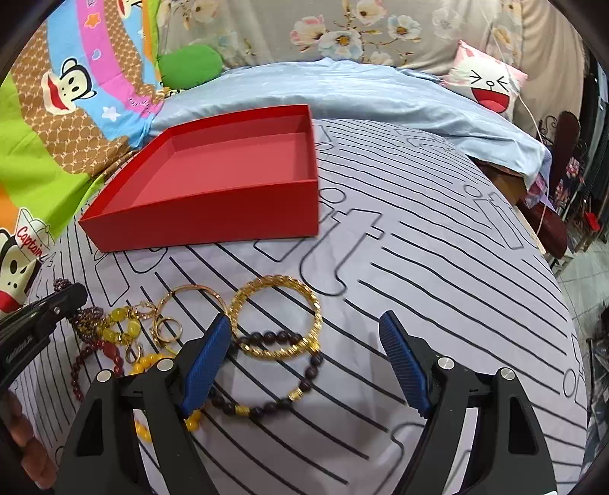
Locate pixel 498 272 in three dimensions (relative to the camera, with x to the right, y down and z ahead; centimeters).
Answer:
(16.5, 1.4, 15.1)

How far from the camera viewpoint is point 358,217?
0.199 meters

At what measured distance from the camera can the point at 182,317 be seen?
0.146 m

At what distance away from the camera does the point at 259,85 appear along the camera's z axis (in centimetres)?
53.7

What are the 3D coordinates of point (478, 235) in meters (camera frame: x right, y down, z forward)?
(0.163, -0.020, 0.179)

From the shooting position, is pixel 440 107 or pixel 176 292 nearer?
pixel 176 292

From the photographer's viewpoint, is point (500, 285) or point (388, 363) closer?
point (388, 363)

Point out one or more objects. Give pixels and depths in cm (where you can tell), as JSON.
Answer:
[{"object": "striped cloth", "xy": [438, 289], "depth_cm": 14.8}, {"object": "pink face pillow", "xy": [487, 82]}, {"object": "gold bangle", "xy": [276, 318]}]

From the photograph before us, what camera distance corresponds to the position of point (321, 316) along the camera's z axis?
14.3 cm

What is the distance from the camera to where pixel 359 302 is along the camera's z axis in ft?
0.486

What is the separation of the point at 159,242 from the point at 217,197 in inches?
3.15

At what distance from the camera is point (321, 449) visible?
92mm

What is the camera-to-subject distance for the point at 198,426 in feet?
0.322

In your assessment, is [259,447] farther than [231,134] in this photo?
No

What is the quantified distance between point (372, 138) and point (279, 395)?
1.137 ft

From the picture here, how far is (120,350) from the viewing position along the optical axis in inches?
4.96

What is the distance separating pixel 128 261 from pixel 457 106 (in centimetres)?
79.3

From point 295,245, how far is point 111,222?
168 mm
